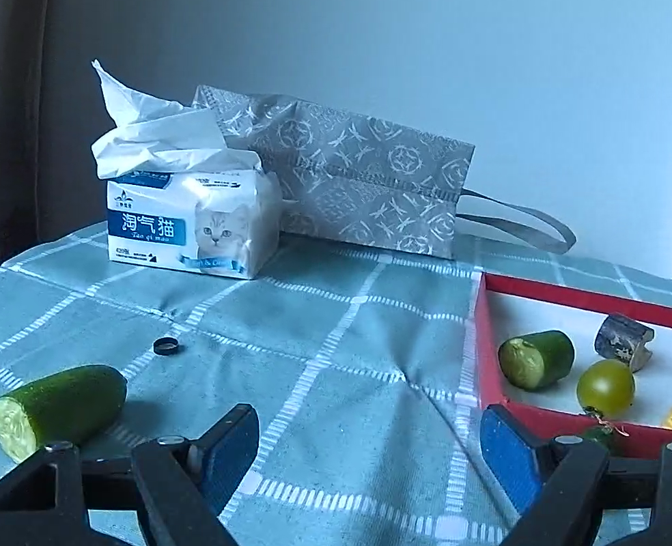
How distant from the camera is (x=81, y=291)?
1.135 ft

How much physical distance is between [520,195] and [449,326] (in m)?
0.462

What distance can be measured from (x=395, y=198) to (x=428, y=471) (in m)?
0.329

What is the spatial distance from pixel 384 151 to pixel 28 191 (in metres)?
0.800

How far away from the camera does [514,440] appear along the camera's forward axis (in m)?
0.107

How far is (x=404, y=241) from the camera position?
487 mm

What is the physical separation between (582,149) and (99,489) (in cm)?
78.4

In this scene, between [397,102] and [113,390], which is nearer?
[113,390]

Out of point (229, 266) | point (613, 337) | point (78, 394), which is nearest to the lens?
point (78, 394)

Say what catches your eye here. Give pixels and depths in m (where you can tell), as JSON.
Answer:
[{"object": "tissue pack", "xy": [191, 219], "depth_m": 0.383}, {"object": "grey patterned bag", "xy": [369, 178], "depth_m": 0.500}, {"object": "red-walled white tray", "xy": [636, 310]}, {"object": "small black ring", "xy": [166, 344]}]

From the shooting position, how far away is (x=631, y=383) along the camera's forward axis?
0.816 ft

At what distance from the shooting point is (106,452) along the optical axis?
20.3 centimetres

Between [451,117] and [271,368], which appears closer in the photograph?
[271,368]

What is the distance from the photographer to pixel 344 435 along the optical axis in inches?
9.42

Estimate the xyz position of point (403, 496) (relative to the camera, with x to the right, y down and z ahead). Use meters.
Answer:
(0.028, 0.095, 0.201)

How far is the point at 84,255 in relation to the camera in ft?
1.354

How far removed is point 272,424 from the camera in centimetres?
24.0

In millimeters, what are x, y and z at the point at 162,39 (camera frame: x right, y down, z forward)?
(-317, -420, 814)
